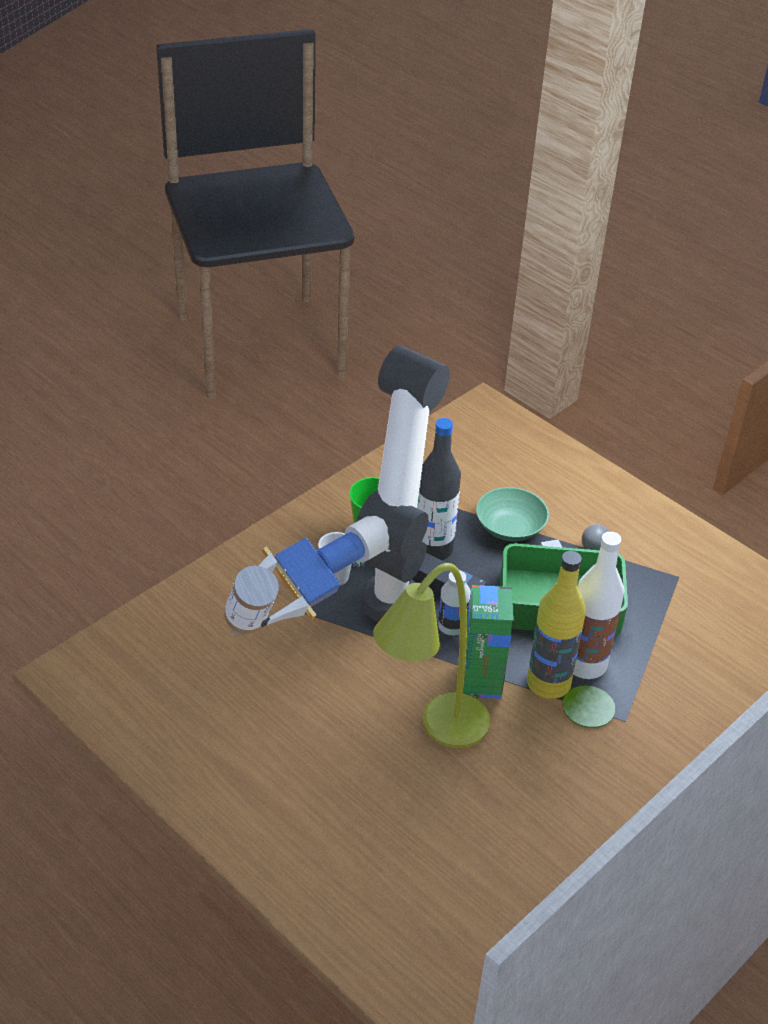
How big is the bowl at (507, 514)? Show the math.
Real size ≈ 13.4 cm
Opposite edges: (477, 514), (548, 514)
Size in pixels = 548 − 477 = 71 px
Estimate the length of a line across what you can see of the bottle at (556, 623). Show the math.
Real size ≈ 7.4 cm
Opposite edges: (537, 620), (582, 628)
Size in pixels = √((582 − 537)² + (628 − 620)²) = 46 px
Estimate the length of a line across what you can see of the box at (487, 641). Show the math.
Real size ≈ 6.8 cm
Opposite edges: (467, 640), (509, 643)
Size in pixels = √((509 − 467)² + (643 − 640)²) = 42 px
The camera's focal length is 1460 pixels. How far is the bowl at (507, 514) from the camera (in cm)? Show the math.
Depth = focal length × real size ÷ size in pixels = 1460 × 13.4 ÷ 71 = 275.5 cm
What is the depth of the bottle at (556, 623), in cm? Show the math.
Depth = focal length × real size ÷ size in pixels = 1460 × 7.4 ÷ 46 = 234.9 cm
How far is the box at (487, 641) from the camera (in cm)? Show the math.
Depth = focal length × real size ÷ size in pixels = 1460 × 6.8 ÷ 42 = 236.4 cm
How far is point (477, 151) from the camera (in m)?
5.108
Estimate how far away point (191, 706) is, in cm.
242.8
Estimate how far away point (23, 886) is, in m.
2.902
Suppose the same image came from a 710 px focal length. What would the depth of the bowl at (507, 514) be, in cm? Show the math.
Depth = focal length × real size ÷ size in pixels = 710 × 13.4 ÷ 71 = 134.0 cm
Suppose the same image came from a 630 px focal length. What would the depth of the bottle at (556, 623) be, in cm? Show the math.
Depth = focal length × real size ÷ size in pixels = 630 × 7.4 ÷ 46 = 101.3 cm
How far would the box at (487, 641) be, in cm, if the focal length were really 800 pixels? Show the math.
Depth = focal length × real size ÷ size in pixels = 800 × 6.8 ÷ 42 = 129.5 cm
